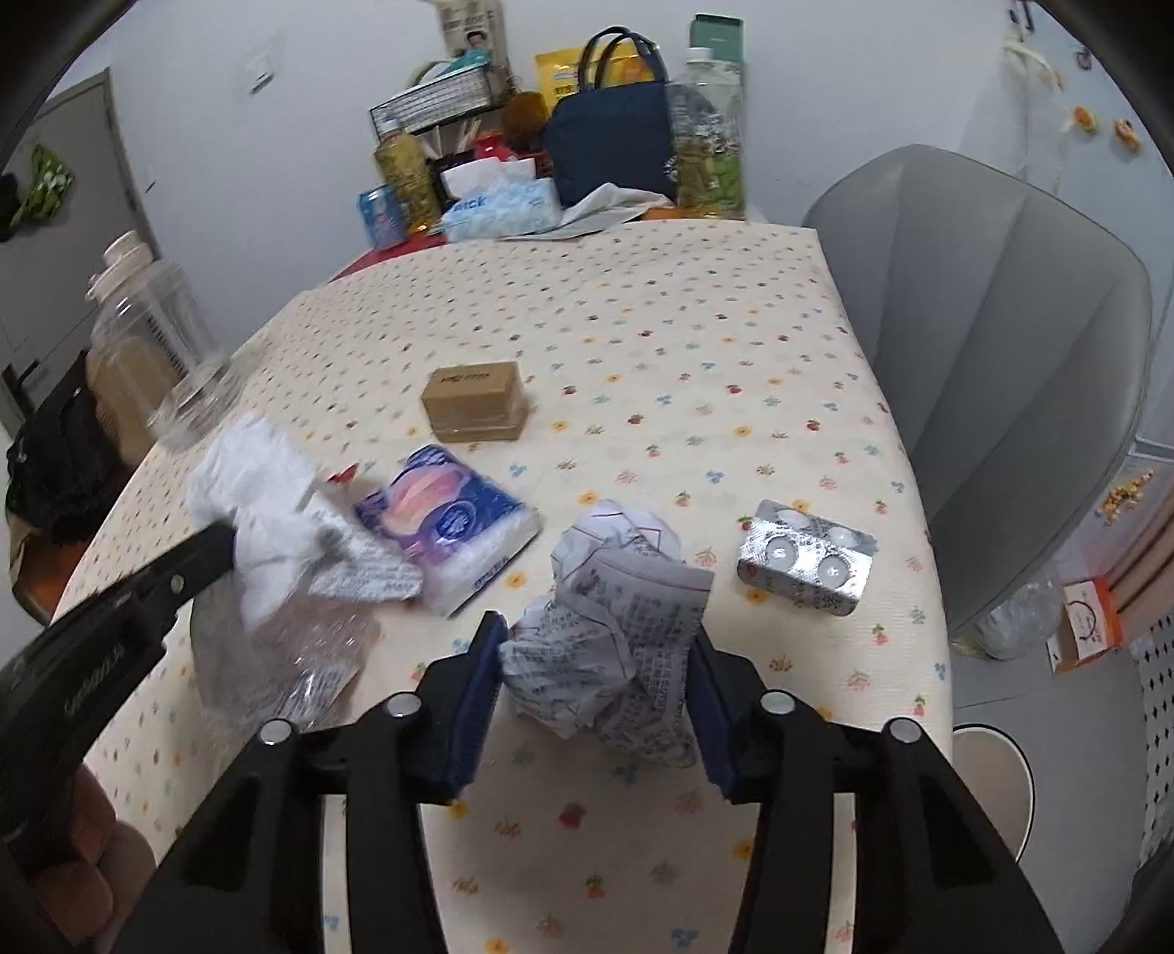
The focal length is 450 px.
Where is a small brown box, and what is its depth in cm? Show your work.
Location: (470, 402)
Endpoints: (472, 364), (477, 440)
Size in the image = √((477 − 472)² + (440 − 364)²) = 76 px
Actual size ≈ 3.8 cm
Distance = focal length × actual size ÷ size in the image = 450 × 3.8 ÷ 76 = 22.5 cm
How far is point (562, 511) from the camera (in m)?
0.189
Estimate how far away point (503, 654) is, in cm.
10.7
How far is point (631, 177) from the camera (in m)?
0.479
